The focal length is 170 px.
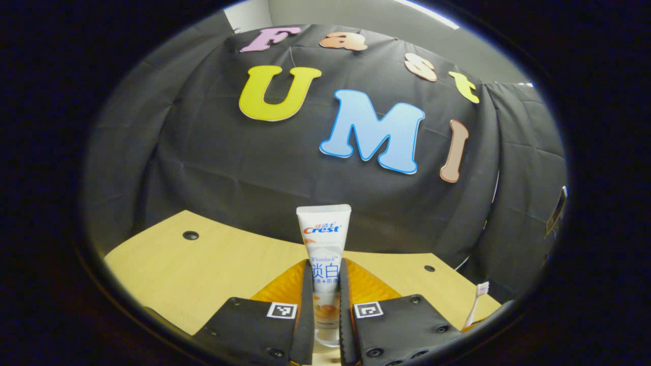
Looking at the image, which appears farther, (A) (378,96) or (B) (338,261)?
(A) (378,96)

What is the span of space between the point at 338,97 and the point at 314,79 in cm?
14.4

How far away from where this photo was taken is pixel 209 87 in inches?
18.35

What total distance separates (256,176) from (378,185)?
457mm

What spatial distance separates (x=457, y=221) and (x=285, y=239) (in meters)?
0.851

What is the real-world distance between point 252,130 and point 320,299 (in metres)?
0.610

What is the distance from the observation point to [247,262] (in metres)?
0.368

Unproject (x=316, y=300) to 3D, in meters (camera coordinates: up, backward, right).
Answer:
(-0.098, -0.097, -0.007)

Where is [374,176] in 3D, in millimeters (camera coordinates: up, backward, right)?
(51, -593, 183)

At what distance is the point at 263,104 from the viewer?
1.676ft

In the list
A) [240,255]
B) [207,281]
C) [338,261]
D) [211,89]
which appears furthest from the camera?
[211,89]

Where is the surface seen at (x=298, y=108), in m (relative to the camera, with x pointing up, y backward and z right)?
(0.332, -0.527, -0.098)

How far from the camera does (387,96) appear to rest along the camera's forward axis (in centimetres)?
54.3

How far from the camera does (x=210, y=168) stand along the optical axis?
0.523 metres

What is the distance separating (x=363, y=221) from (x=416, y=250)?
1.196 feet

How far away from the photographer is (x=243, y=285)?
274 mm

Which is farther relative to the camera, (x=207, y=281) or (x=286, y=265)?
(x=286, y=265)

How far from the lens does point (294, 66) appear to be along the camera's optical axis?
49.4 cm

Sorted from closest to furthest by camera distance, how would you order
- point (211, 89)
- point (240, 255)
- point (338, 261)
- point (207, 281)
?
point (338, 261) → point (207, 281) → point (240, 255) → point (211, 89)

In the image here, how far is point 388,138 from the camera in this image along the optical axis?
56.8cm

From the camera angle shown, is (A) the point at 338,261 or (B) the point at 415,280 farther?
(B) the point at 415,280

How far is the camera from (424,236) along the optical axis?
0.649m

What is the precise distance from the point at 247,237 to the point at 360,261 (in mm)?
418
